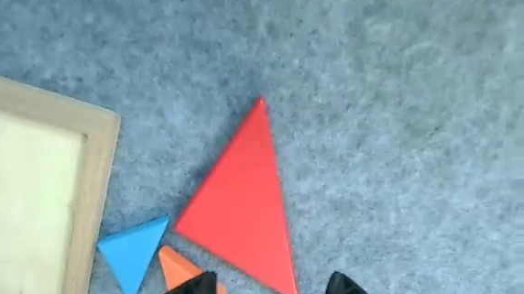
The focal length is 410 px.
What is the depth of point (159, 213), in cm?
18.3
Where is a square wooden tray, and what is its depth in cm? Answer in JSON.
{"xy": [26, 151], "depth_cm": 17.2}
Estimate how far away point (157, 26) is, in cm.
15.5
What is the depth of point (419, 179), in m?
0.17
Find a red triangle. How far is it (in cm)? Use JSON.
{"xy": [234, 216], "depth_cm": 17.3}
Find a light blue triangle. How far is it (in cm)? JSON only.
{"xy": [127, 250], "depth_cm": 18.2}
